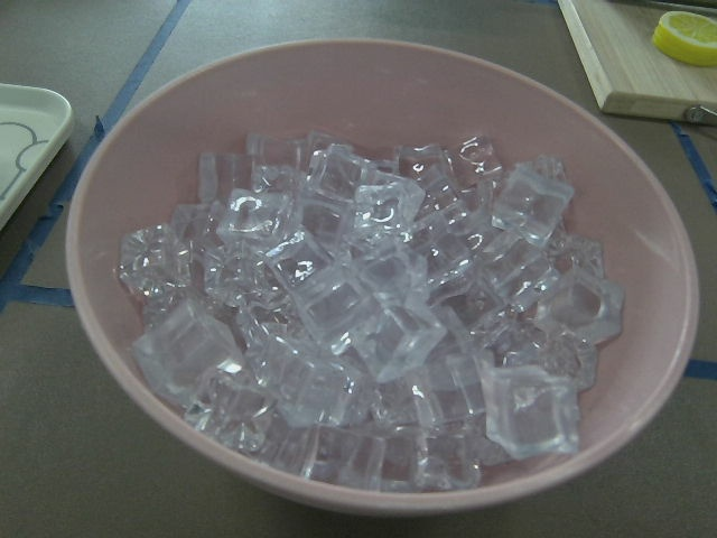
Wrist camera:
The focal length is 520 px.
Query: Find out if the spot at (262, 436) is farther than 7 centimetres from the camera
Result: yep
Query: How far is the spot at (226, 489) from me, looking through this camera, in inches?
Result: approx. 8 inches
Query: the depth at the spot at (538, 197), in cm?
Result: approx. 22 centimetres
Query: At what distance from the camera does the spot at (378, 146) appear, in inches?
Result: approx. 10 inches
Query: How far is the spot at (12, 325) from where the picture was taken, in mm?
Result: approx. 240 millimetres
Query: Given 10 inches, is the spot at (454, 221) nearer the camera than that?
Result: yep
